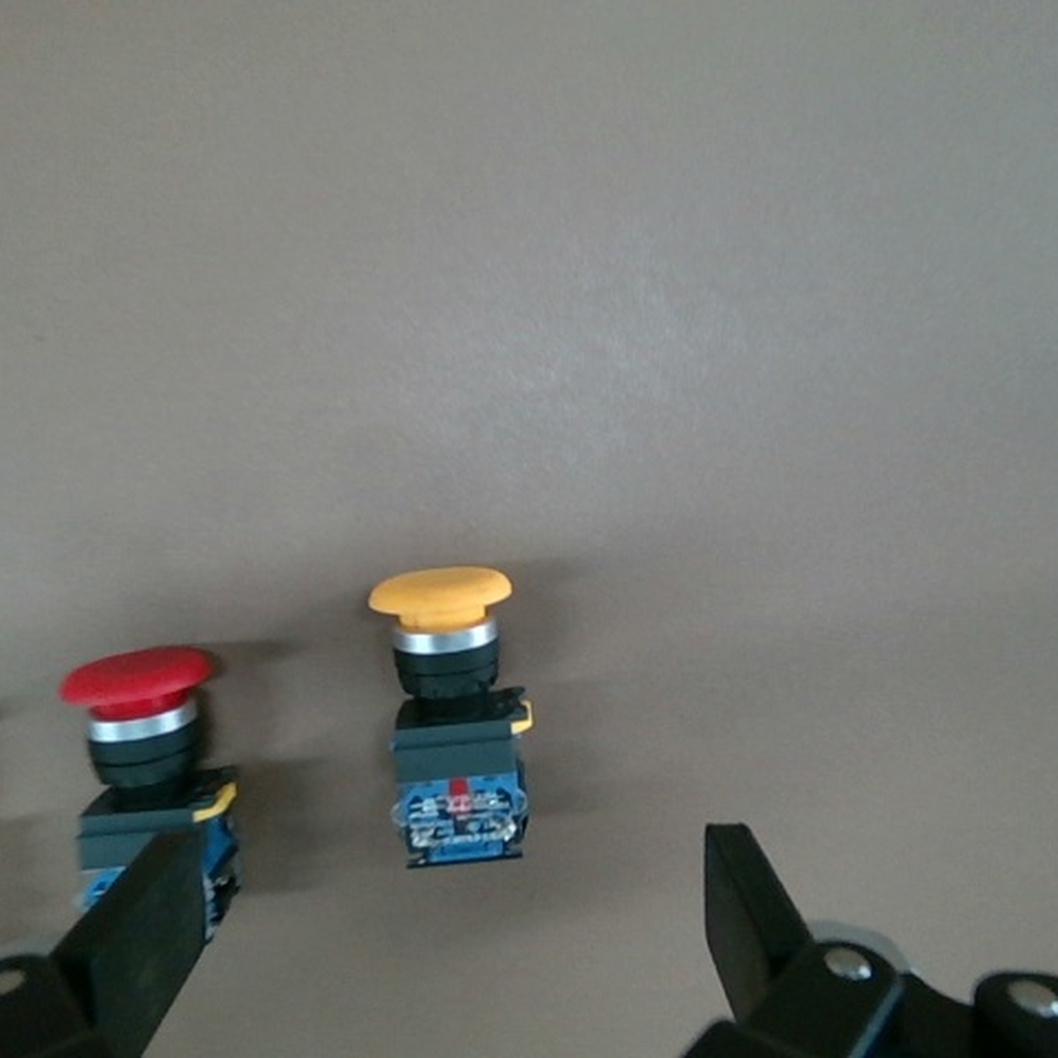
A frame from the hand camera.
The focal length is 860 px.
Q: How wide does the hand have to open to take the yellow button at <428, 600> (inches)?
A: 0.7
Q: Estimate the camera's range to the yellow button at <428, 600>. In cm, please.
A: 23.4
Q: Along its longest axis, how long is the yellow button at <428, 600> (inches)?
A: 1.5
